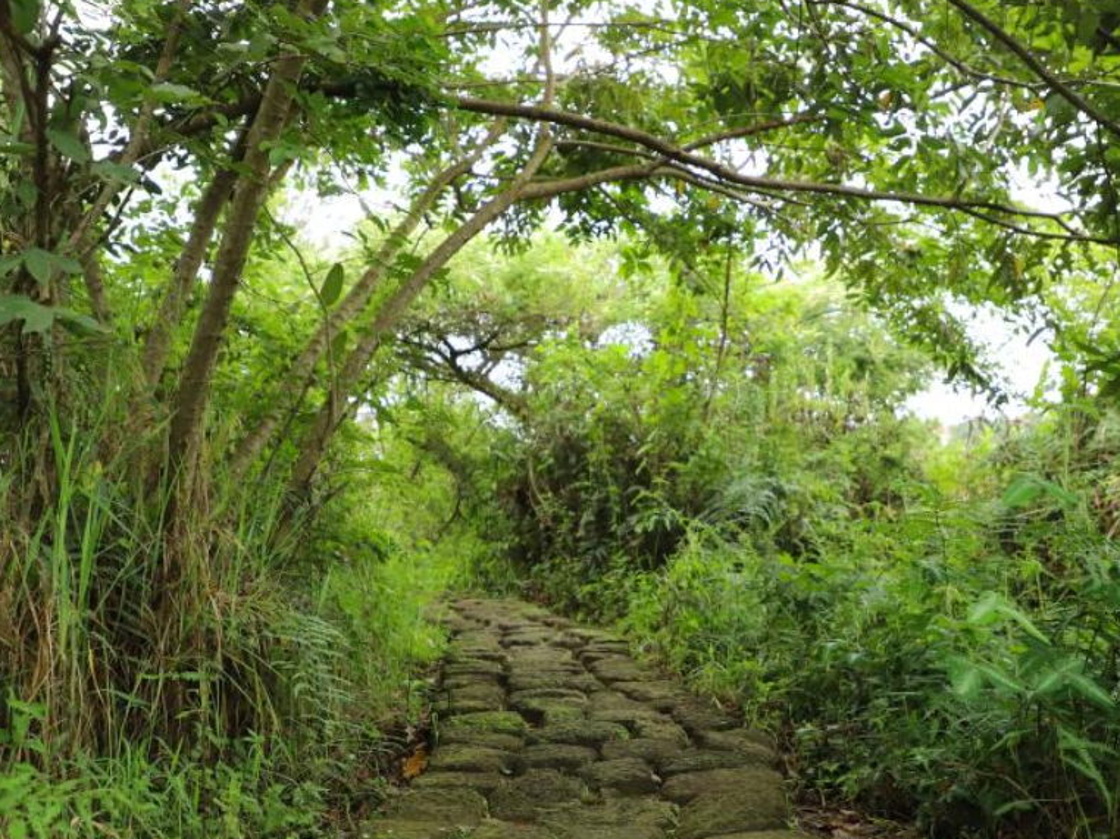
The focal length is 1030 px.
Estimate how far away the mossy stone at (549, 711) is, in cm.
427.7
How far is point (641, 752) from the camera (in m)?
3.701
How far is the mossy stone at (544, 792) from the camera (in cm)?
318.8
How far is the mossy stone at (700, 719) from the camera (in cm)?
418.8
